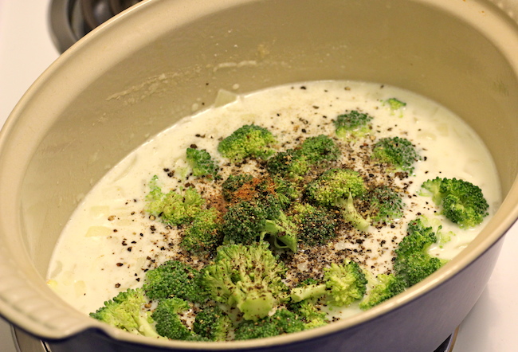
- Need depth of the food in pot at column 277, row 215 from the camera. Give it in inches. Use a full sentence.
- The range from the camera to the food in pot at column 277, row 215 is 19.4 inches.
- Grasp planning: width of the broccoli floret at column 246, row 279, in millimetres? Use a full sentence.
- The real-world width of the broccoli floret at column 246, row 279 is close to 40 millimetres.
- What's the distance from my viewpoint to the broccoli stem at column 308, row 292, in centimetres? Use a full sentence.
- Relative to the camera, the broccoli stem at column 308, row 292 sits at a depth of 46.8 centimetres.
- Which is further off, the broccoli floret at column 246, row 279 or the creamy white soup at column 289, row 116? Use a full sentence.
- Of the broccoli floret at column 246, row 279 and the creamy white soup at column 289, row 116, the camera is farther from the creamy white soup.
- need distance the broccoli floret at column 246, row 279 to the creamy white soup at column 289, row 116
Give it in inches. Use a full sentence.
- The actual distance between the broccoli floret at column 246, row 279 and the creamy white soup at column 289, row 116 is close to 6.3 inches.
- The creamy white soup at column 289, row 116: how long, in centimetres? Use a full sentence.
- The object referred to as the creamy white soup at column 289, row 116 is roughly 24.5 centimetres long.
